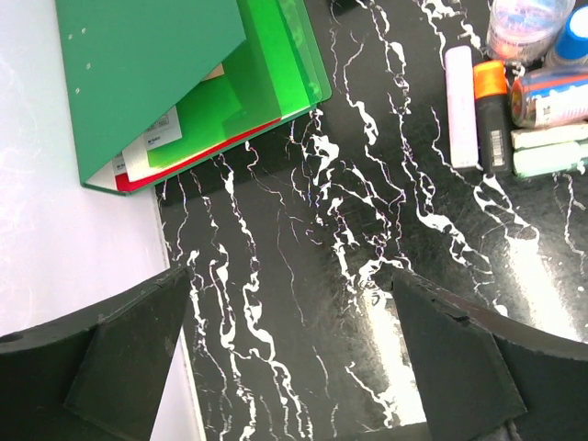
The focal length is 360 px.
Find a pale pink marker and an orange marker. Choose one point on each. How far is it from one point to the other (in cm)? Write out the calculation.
Pale pink marker: pixel (459, 106), depth ≈ 34.0 cm
Orange marker: pixel (491, 115), depth ≈ 33.0 cm
Difference across the image ≈ 2.8 cm
Depth difference = 34.0 - 33.0 = 1.0 cm
Distance = √(difference across the image² + depth difference²) = √(2.8² + 1.0²) = 3.0 cm
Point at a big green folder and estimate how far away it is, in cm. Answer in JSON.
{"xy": [155, 64], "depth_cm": 35.5}
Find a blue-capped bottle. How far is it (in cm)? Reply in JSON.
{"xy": [574, 39], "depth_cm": 27.7}
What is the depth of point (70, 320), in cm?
8.4
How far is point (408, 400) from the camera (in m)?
0.34
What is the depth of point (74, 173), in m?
0.43
